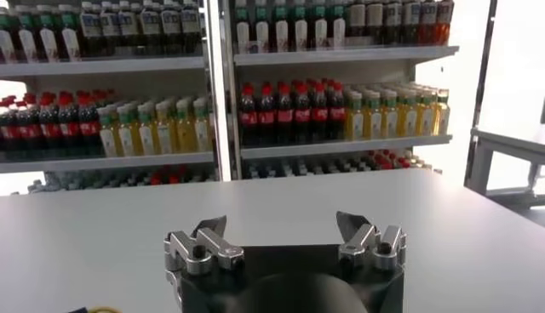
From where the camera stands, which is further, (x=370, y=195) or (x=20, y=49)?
(x=20, y=49)

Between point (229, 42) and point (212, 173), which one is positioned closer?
point (229, 42)

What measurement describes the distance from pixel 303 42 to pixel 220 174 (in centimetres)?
59.3

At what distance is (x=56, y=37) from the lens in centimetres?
101.6

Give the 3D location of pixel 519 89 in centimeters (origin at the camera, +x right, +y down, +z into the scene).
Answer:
(151.4, -43.6, 173.8)

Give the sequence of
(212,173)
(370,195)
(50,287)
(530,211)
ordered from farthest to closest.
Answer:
(530,211)
(212,173)
(370,195)
(50,287)

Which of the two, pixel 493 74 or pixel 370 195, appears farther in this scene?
pixel 493 74

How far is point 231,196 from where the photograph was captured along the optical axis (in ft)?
1.74

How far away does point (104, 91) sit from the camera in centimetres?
122.8

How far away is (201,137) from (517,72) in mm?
1914

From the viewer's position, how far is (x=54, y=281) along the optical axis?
0.32 metres

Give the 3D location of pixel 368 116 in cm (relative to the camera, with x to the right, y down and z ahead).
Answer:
(37.1, -17.3, 113.2)

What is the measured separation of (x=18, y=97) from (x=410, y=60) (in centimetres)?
180.3

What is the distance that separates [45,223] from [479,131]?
1231mm

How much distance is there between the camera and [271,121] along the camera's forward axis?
1.12 metres

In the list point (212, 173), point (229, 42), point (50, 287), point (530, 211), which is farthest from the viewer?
point (530, 211)

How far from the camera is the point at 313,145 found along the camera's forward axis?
112.4cm

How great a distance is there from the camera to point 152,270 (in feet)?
1.09

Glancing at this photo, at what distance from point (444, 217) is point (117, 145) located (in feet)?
3.65

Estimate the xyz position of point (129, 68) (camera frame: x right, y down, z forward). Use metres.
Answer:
(-0.534, -0.334, 1.026)

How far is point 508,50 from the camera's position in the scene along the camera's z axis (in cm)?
164.9

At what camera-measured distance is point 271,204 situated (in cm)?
48.8

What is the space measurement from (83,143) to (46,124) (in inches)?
5.35
